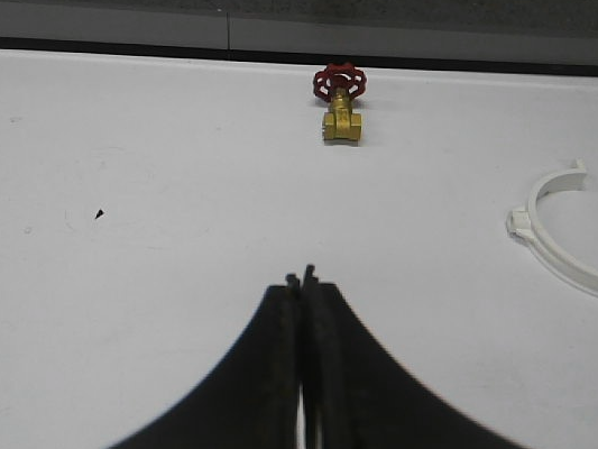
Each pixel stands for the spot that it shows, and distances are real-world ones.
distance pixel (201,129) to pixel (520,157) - 29.6 cm.
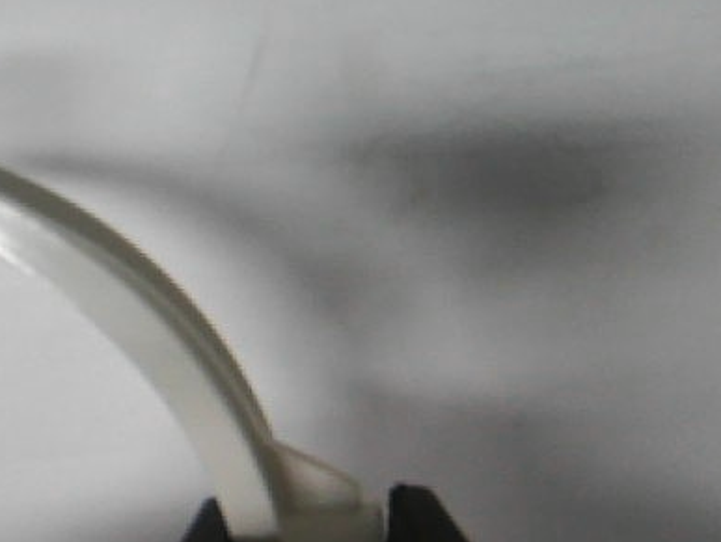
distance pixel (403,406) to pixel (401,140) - 4.7 cm.
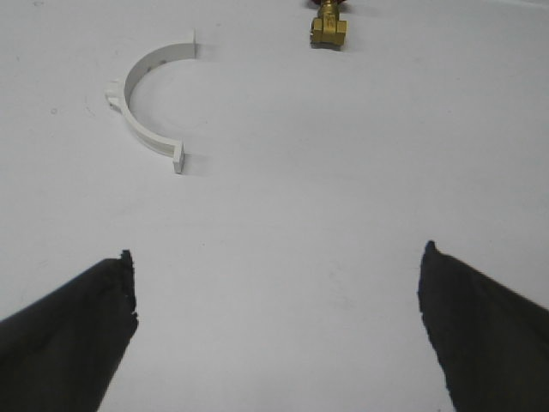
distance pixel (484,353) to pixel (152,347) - 26.4 cm.
